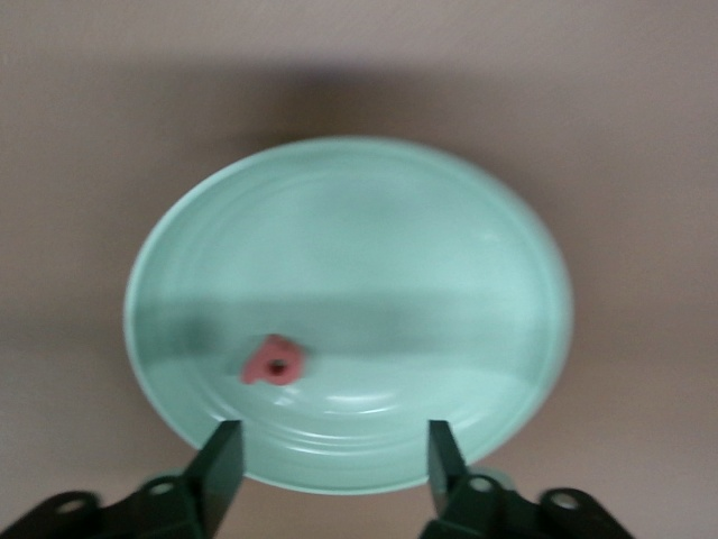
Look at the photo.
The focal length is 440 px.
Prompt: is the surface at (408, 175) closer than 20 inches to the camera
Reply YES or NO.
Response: YES

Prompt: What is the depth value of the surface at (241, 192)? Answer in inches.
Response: 7.0

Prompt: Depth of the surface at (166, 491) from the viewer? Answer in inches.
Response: 4.3

